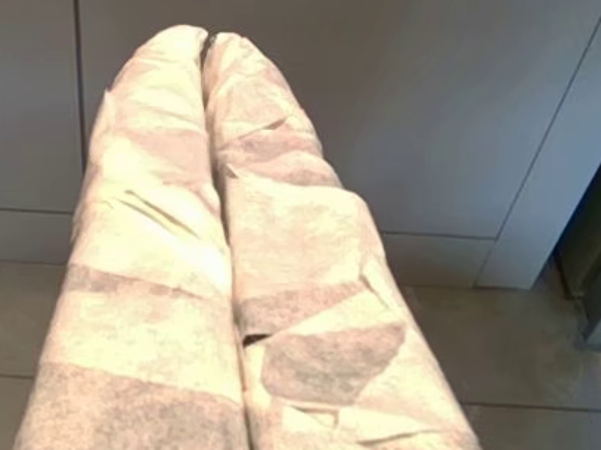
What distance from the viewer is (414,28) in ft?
2.885

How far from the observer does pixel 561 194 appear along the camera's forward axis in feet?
3.603

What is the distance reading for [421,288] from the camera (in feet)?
3.999

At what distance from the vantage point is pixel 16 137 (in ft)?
3.120

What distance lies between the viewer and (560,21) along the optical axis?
0.890m

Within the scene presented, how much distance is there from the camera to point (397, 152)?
102.3cm

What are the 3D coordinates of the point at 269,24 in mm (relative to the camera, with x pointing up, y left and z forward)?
(178, 30, 854)

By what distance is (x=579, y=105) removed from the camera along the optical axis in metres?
0.984

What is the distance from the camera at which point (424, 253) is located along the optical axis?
3.847 ft

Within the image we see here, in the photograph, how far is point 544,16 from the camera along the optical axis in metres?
0.885
